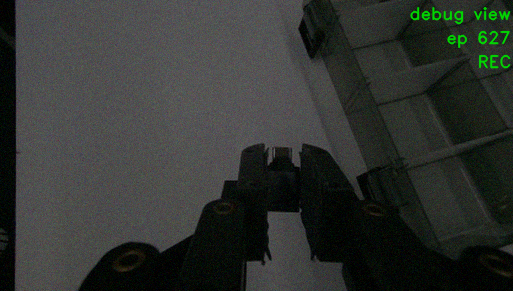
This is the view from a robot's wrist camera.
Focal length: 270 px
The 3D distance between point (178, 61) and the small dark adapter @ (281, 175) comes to one hundred forty-nine millimetres.
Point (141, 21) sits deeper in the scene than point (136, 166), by thirty-seven millimetres.
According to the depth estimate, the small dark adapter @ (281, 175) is ninety-one millimetres from the camera.
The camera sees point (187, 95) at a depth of one hundred ninety-three millimetres.
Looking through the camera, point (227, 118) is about one hundred eighty-seven millimetres away.
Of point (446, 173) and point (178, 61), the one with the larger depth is point (178, 61).
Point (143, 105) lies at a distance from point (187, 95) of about thirty-two millimetres.
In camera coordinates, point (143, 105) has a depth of one hundred ninety-one millimetres.
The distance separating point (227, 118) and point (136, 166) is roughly sixty-nine millimetres.
